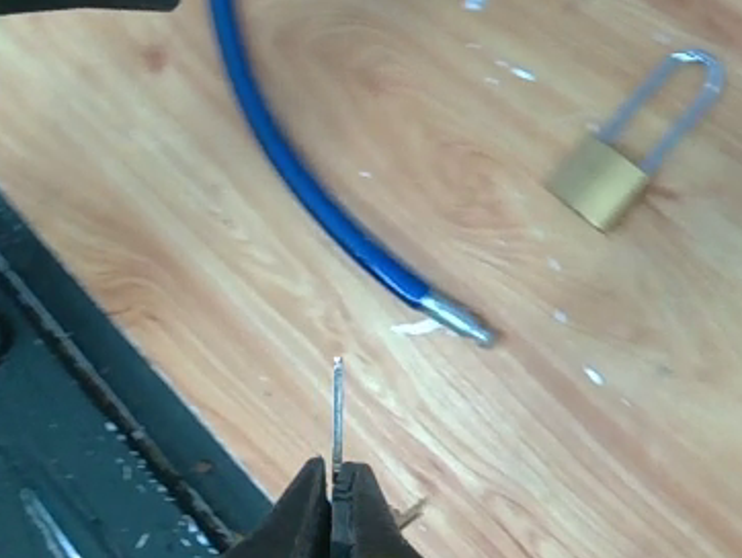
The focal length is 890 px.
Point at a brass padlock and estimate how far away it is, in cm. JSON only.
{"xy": [597, 183], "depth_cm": 33.7}
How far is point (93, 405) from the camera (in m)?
0.455
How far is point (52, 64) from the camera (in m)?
0.483
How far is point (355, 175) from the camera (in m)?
0.391
